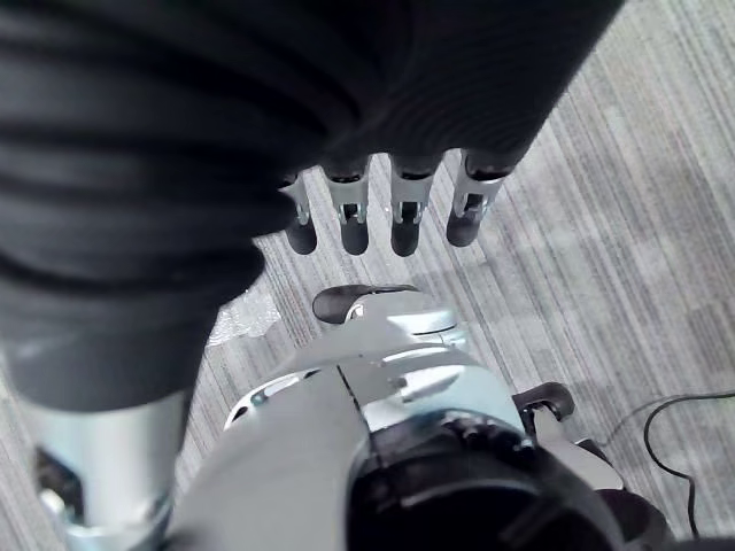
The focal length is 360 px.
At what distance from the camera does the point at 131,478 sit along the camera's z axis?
7.2 centimetres

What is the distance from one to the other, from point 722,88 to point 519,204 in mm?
335

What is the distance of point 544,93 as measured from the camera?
80mm

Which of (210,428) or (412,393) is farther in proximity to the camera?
(210,428)

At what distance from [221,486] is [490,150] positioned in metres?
0.134

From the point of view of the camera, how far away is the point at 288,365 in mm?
212

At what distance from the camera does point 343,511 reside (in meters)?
0.101

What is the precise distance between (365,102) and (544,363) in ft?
2.073

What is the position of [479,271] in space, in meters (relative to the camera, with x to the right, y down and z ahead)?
(0.213, -0.036, 0.598)

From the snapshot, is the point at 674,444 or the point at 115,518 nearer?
the point at 115,518

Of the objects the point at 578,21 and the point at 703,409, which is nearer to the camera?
the point at 578,21

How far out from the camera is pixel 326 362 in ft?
0.679

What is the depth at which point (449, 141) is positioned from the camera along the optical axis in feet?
0.307

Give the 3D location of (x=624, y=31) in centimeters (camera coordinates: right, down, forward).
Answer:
(42.1, -40.3, 55.1)

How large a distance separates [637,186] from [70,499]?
72.1 centimetres

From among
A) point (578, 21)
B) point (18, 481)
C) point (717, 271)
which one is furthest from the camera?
point (18, 481)

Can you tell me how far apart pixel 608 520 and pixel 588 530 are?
0.063 feet

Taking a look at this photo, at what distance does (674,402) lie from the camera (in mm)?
553

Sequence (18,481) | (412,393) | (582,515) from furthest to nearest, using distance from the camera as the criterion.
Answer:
(18,481) → (412,393) → (582,515)

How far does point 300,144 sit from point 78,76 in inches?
1.26

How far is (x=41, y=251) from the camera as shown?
0.163ft

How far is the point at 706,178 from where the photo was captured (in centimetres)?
53.6

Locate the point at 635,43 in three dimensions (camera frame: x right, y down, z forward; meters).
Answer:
(0.437, -0.384, 0.549)
